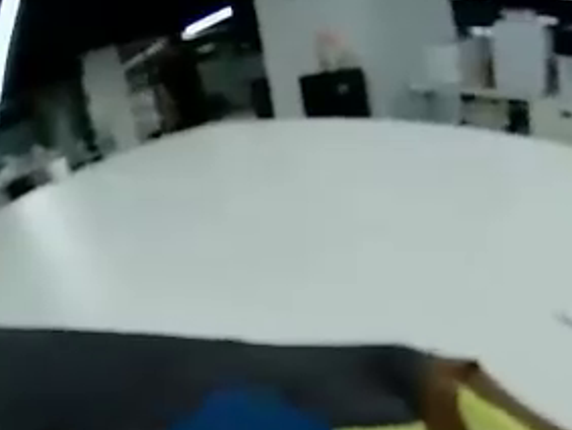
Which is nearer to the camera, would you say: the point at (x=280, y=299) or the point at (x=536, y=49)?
The point at (x=280, y=299)
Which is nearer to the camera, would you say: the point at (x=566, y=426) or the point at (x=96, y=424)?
The point at (x=566, y=426)
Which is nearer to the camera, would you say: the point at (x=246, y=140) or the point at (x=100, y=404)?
The point at (x=100, y=404)
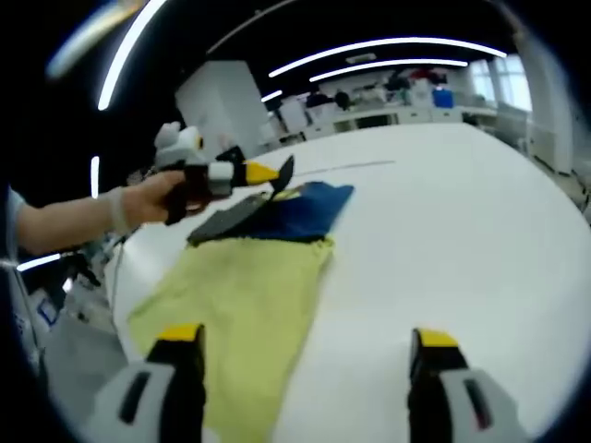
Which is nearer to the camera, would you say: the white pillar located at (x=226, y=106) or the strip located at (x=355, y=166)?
The strip
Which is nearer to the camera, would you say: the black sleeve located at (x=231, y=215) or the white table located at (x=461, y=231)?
The white table
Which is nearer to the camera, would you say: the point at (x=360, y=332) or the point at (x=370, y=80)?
The point at (x=360, y=332)
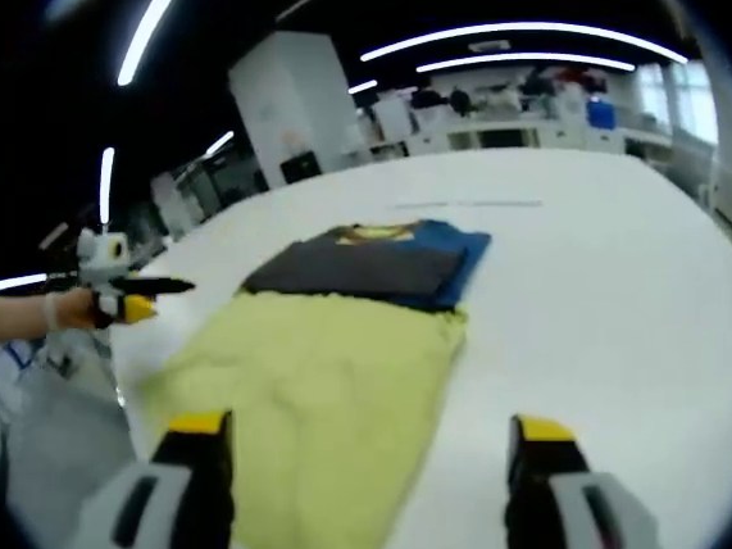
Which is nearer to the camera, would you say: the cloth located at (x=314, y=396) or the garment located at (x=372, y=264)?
The cloth
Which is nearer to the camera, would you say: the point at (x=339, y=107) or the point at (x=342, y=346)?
The point at (x=342, y=346)
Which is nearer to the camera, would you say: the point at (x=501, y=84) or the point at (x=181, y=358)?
The point at (x=181, y=358)
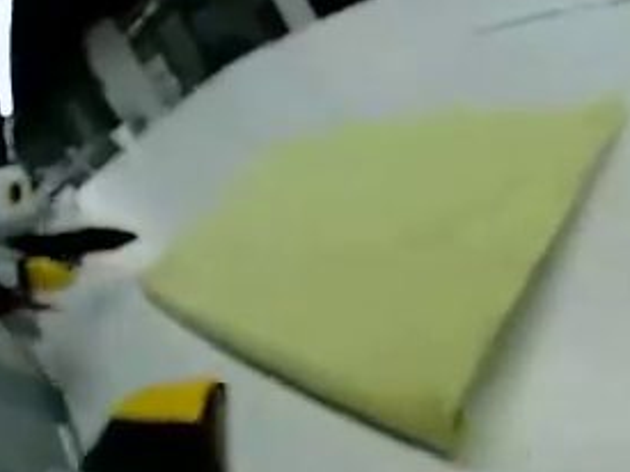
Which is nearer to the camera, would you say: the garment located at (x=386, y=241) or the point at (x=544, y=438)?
The point at (x=544, y=438)
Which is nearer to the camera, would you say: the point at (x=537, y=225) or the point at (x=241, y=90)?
The point at (x=537, y=225)
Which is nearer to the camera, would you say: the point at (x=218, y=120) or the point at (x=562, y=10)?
The point at (x=562, y=10)
